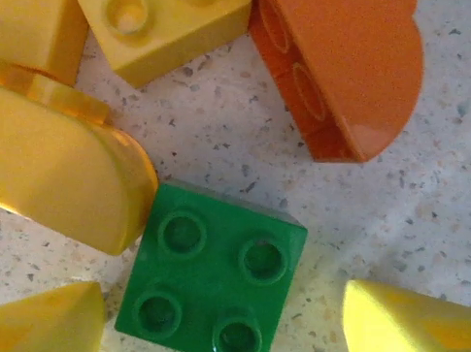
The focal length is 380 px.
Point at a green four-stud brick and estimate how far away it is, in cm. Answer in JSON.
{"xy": [211, 288], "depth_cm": 7.4}
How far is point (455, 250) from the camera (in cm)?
9.4
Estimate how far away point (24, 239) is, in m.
0.095
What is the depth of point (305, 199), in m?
0.094
